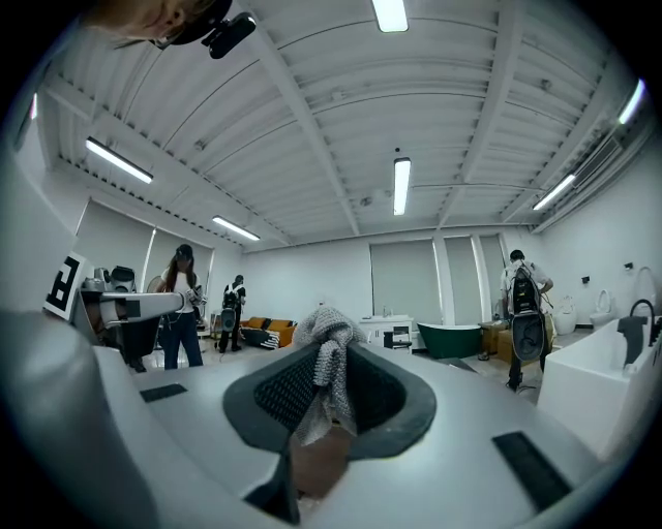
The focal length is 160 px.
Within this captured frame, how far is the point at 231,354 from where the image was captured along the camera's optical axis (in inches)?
98.85

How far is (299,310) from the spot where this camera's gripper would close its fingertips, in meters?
3.903

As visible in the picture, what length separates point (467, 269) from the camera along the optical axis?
292.4 cm

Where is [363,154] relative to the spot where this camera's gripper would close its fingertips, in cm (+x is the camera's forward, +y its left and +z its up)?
(159.9, -39.6, 145.5)

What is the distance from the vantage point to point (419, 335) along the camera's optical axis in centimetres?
275.6

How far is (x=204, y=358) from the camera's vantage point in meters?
2.079

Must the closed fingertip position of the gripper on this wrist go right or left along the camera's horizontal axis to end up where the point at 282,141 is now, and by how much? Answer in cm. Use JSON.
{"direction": "left", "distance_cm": 57.0}

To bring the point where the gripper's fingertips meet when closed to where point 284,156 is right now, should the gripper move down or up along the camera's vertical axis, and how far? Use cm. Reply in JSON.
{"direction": "up", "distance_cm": 144.5}

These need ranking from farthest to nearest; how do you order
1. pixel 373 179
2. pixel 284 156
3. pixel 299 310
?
pixel 299 310 → pixel 373 179 → pixel 284 156

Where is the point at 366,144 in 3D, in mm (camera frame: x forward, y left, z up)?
(1556, -403, 1442)

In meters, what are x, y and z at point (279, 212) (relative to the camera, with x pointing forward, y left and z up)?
(2.997, 1.078, 1.083)

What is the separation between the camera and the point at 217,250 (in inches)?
154.20

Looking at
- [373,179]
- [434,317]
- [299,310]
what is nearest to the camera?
[373,179]

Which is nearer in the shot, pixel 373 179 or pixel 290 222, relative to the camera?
pixel 373 179

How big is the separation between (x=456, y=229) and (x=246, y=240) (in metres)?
5.687

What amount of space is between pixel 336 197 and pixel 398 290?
2.359 metres

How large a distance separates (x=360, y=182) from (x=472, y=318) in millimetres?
3644

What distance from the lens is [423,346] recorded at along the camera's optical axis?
2.673 m

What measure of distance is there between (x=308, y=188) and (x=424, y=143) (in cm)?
176.6

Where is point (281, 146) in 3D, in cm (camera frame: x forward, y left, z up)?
(155.2, 60.8, 143.0)

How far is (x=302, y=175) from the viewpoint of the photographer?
2058 millimetres

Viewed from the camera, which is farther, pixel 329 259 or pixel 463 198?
pixel 329 259

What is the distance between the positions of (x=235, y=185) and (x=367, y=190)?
2167 mm

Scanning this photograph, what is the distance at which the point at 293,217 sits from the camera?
126.12 inches

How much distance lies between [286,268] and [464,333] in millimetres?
4266

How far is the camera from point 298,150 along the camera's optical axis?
1631mm
